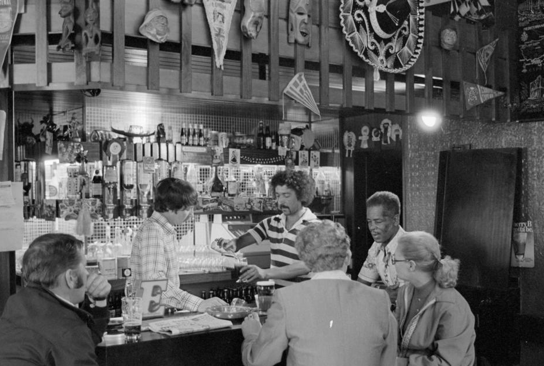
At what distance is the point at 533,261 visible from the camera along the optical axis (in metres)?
5.19

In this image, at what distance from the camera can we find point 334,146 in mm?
7543

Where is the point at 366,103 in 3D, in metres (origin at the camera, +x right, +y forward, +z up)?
(0.73, 4.46, 0.61)

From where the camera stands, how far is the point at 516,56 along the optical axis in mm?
5375

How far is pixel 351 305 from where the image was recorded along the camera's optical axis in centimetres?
244

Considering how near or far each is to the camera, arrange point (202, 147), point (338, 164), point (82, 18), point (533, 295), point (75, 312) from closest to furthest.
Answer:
point (75, 312), point (82, 18), point (533, 295), point (202, 147), point (338, 164)

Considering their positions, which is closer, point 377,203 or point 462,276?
point 377,203

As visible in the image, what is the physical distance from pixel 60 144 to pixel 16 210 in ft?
7.66

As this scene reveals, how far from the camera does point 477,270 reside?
17.0 feet

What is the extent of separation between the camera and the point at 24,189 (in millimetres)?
5999

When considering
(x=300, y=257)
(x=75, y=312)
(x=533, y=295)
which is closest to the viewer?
(x=75, y=312)

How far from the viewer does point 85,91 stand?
16.2 feet

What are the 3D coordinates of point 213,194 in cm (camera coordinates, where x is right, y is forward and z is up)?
(-67, 651, -14)

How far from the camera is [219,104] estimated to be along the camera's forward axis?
5964 mm

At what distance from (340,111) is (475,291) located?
114 inches

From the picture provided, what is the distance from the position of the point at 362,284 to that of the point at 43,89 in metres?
2.18

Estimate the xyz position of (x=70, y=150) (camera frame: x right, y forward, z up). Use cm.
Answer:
(-201, 568, 33)

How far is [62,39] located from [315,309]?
210 centimetres

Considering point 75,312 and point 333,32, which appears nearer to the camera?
point 75,312

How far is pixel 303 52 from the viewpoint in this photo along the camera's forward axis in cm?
417

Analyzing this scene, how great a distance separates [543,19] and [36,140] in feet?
16.7

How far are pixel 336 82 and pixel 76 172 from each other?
2.98m

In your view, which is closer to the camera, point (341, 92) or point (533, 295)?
point (341, 92)
